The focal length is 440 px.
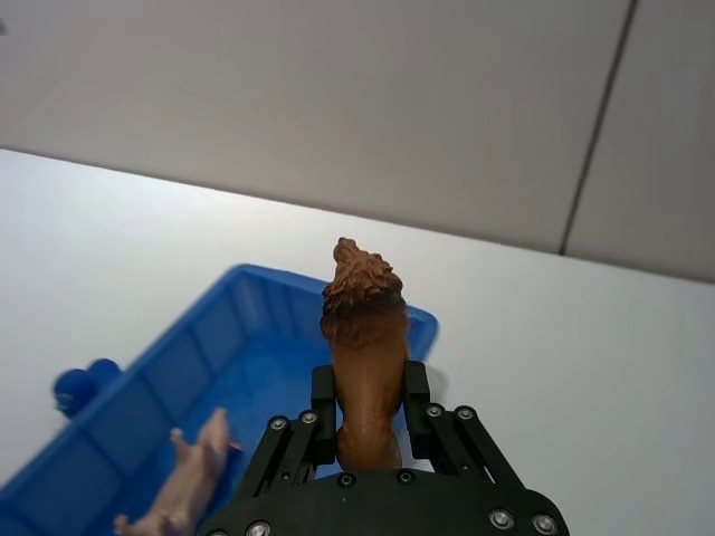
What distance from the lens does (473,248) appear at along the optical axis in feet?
1.559

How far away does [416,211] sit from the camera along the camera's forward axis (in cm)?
51.3

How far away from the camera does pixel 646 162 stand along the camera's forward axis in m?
0.384

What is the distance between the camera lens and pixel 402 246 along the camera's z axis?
48.7 centimetres

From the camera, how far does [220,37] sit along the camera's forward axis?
0.479 m

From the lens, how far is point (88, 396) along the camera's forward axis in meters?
0.331

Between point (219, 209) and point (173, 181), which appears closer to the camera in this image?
point (219, 209)

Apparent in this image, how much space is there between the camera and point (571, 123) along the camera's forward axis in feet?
1.277

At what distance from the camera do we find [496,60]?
1.264ft

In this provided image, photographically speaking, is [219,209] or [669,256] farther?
[219,209]

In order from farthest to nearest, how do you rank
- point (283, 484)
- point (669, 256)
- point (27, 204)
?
point (27, 204), point (669, 256), point (283, 484)

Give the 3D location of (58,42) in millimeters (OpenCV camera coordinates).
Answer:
(-392, -299, 576)

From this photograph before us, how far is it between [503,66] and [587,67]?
6.7 cm

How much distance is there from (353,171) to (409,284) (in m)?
0.158

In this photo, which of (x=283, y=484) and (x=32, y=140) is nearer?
(x=283, y=484)

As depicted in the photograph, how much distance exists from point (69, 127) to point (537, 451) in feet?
2.477

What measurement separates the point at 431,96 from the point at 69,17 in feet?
1.542

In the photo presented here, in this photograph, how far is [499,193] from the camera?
45.7 centimetres

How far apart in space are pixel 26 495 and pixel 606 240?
500mm

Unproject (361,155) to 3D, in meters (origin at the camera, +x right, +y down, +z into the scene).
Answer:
(0.007, -0.127, 0.497)

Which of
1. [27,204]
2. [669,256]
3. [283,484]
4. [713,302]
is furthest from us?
[27,204]

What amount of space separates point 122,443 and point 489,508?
0.269m

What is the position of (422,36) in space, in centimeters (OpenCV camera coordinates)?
(6.2, -21.2, 39.8)
